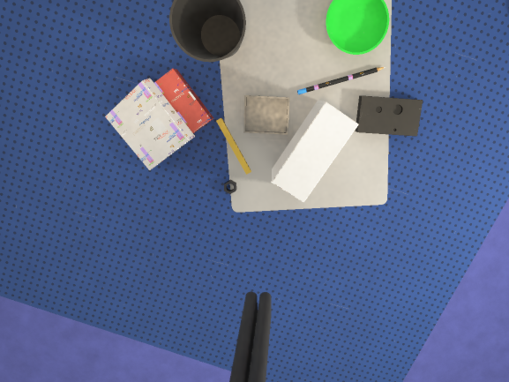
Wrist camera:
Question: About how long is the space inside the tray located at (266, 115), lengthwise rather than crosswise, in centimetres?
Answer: ~6.4 cm.

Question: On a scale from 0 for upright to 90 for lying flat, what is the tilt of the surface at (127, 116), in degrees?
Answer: ~69 deg.

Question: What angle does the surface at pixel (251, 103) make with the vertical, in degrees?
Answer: ~90 deg.

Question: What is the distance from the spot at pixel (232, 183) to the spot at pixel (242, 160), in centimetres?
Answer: ~4.0 cm.

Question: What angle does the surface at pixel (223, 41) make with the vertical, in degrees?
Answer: ~90 deg.

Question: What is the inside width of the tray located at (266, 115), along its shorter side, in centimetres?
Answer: ~5.2 cm.

